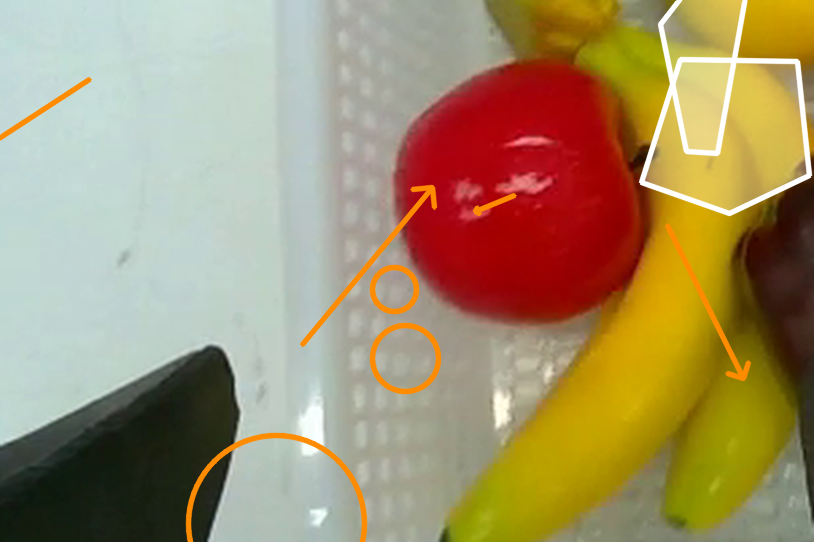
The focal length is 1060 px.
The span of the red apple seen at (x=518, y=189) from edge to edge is 0.07 meters.
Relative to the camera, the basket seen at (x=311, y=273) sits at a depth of 0.28 meters.
